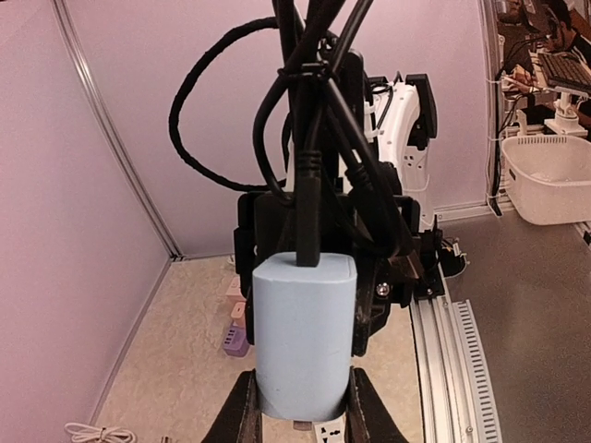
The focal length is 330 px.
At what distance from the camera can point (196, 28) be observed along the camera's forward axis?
656 mm

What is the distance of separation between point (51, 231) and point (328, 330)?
78.5cm

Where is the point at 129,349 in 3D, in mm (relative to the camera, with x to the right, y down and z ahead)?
(-441, 336, 741)

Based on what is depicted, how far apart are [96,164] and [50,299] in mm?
391

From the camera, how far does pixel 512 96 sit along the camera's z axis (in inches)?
25.19

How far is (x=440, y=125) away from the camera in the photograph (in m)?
0.737

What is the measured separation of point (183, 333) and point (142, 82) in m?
0.661

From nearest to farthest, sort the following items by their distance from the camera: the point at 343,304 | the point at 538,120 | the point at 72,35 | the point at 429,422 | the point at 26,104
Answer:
the point at 343,304 → the point at 429,422 → the point at 26,104 → the point at 72,35 → the point at 538,120

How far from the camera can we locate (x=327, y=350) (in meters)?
0.077

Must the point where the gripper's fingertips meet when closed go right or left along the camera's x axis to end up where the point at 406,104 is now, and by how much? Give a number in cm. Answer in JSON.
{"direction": "right", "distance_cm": 13.9}

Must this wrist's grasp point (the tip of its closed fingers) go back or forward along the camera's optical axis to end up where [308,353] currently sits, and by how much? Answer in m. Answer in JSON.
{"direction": "back", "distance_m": 0.017}

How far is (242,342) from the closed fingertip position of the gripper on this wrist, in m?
0.608

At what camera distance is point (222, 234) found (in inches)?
40.40

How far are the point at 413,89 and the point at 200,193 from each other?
0.706 meters

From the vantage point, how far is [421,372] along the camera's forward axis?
1.711ft

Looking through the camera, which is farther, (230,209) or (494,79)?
(230,209)

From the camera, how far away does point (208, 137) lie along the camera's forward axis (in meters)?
0.829

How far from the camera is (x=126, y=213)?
2.906ft

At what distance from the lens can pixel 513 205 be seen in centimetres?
77.0

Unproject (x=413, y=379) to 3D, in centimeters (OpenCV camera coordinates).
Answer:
(21.0, 28.4, 51.6)

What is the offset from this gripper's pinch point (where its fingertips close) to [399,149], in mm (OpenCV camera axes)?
(115, -133, 257)

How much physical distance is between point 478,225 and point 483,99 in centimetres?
32.9

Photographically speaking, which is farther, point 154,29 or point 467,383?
point 154,29

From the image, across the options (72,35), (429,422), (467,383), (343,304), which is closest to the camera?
(343,304)

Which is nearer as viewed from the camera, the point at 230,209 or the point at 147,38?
the point at 147,38

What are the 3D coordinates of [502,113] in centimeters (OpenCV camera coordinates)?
(50.5, -26.5, 66.0)

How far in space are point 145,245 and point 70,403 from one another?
53.4 centimetres
